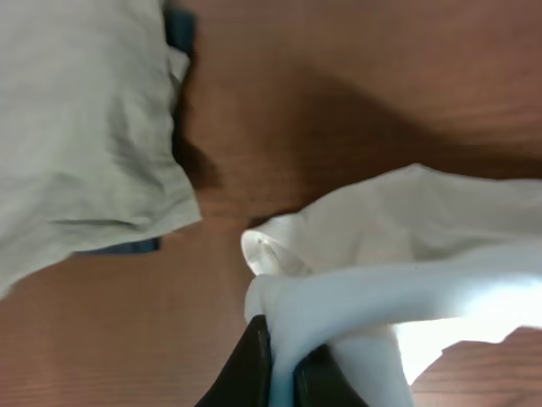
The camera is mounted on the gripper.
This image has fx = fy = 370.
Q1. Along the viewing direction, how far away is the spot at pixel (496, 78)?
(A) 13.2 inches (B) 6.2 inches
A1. A

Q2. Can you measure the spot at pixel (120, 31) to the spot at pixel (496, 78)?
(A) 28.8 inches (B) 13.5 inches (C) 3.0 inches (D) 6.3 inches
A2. B

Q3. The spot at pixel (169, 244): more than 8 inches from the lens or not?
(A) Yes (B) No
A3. A

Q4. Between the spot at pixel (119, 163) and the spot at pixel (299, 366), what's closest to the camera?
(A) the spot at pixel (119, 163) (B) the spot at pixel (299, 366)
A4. B

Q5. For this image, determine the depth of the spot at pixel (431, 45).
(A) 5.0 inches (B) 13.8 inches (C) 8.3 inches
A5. B

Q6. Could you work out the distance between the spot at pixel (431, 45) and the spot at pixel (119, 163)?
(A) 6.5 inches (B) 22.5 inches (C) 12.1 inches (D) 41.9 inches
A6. C

